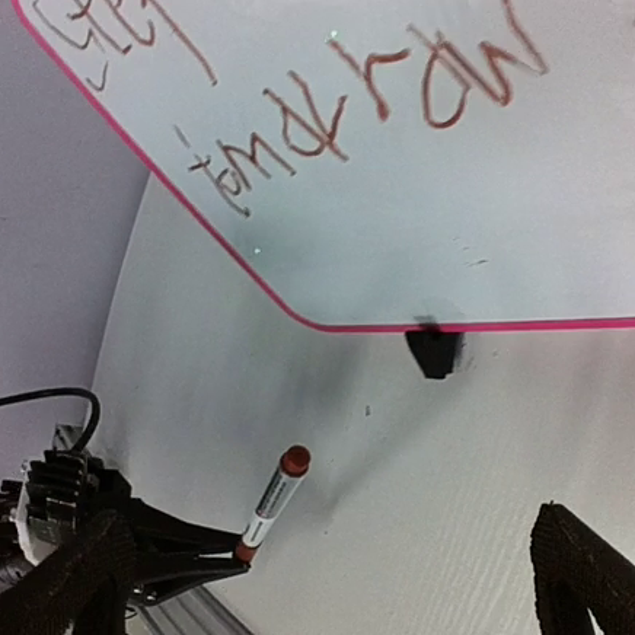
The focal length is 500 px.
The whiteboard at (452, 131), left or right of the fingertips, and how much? It comes to 1.5 inches to the right.
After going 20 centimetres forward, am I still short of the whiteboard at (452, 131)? No
